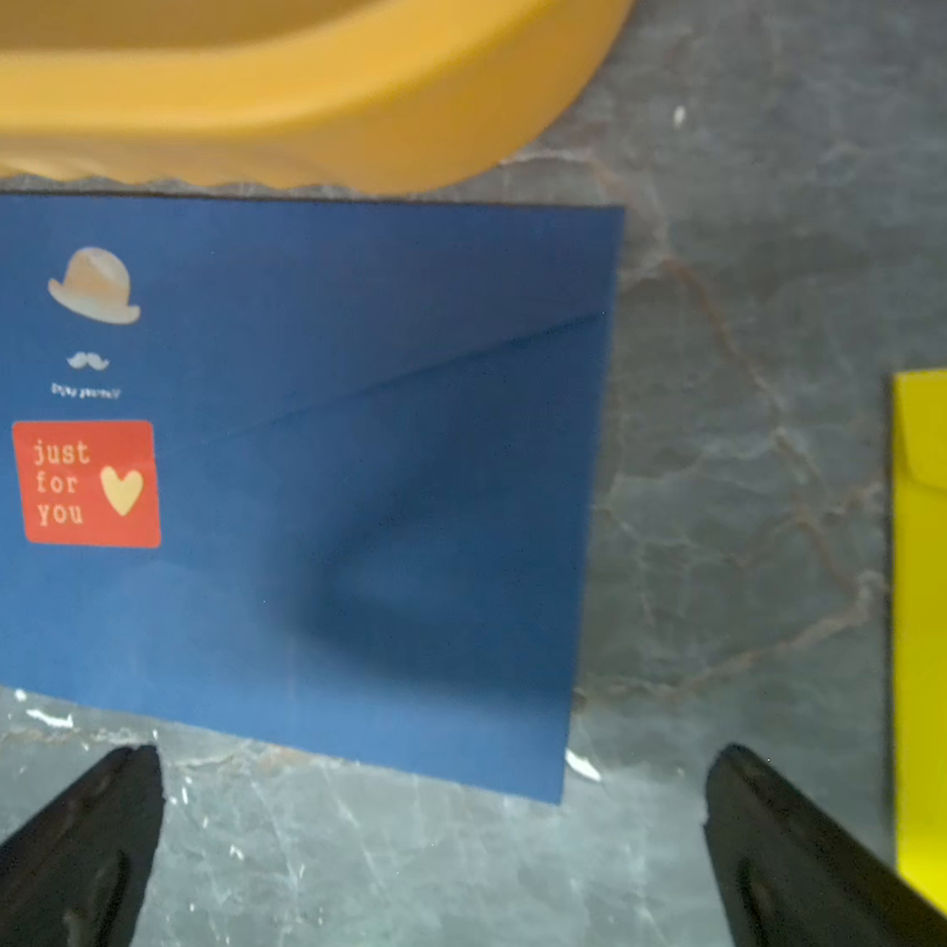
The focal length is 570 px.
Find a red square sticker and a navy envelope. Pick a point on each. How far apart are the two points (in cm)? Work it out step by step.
Red square sticker: at (86, 464), depth: about 13.3 cm
Navy envelope: at (358, 358), depth: about 11.6 cm
Offset in the image plane: about 6.8 cm
Depth offset = 13.3 - 11.6 = 1.7 cm
Straight-line distance = sqrt(offset in the image plane^2 + depth offset^2) = sqrt(6.8^2 + 1.7^2) = 7.0 cm
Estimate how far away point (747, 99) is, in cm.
9.6
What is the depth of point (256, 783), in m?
0.133
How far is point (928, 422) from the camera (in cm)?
9.5
